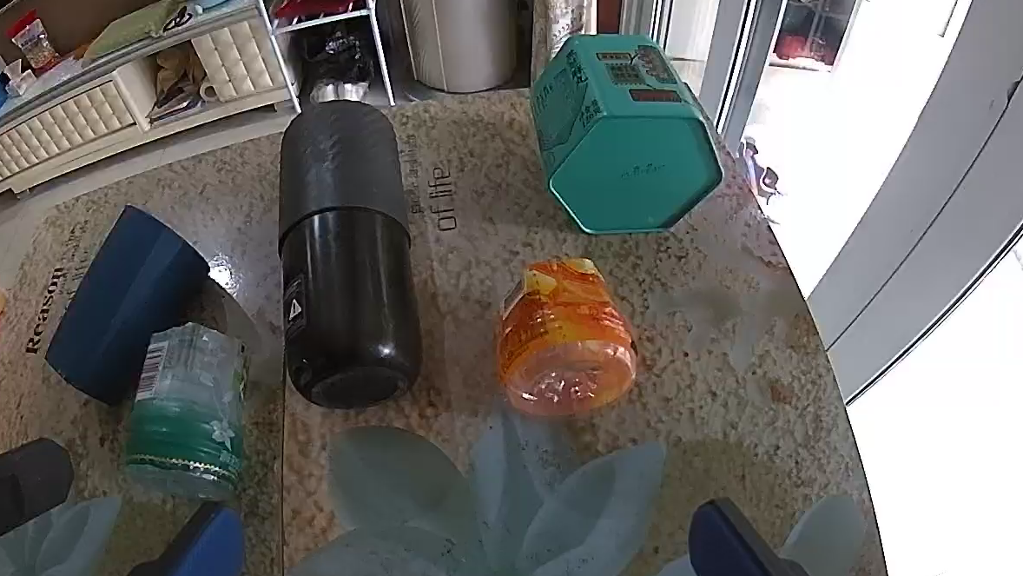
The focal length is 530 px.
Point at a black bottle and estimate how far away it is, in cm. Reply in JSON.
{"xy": [346, 244], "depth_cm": 24.9}
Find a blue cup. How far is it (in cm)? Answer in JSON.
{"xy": [143, 280], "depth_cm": 27.8}
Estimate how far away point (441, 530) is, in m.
0.25
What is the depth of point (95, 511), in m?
0.27
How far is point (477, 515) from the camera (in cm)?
25.3
